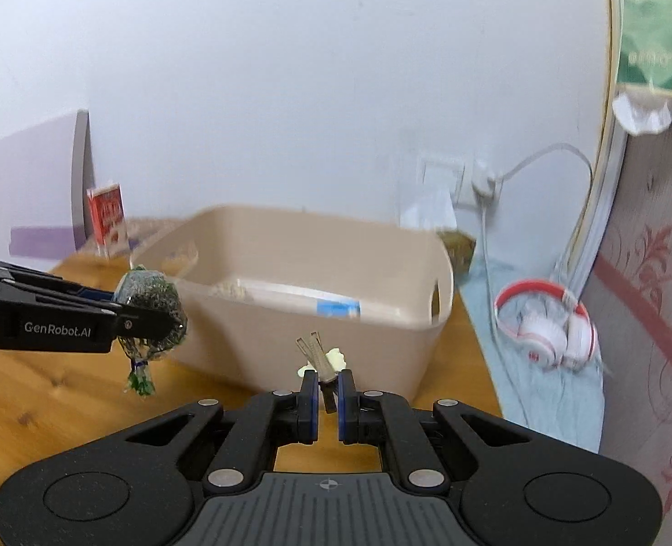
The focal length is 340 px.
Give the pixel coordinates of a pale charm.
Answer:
(320,361)

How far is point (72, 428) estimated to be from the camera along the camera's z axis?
0.767ft

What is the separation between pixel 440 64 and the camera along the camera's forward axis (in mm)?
537

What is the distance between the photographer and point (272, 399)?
91mm

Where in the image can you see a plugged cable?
(482,181)

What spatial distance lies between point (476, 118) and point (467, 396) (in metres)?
0.516

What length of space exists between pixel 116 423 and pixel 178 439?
0.277 metres

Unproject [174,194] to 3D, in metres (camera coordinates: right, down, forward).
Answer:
(-0.373, -0.189, 0.718)

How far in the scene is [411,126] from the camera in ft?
1.982

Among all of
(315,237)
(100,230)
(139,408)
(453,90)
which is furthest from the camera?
(453,90)

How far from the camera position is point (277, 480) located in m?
0.053

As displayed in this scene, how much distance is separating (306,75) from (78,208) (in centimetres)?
64.1

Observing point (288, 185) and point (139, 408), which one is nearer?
point (139, 408)

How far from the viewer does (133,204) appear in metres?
0.740

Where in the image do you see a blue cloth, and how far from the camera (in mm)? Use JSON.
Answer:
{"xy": [546, 390], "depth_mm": 450}

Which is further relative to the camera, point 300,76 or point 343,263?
point 300,76

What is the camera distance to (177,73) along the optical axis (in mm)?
584

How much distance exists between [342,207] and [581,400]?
1.918 ft

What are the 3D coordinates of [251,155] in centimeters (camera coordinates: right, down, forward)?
(-17.3, -24.6, 66.3)

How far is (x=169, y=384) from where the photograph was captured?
309 mm
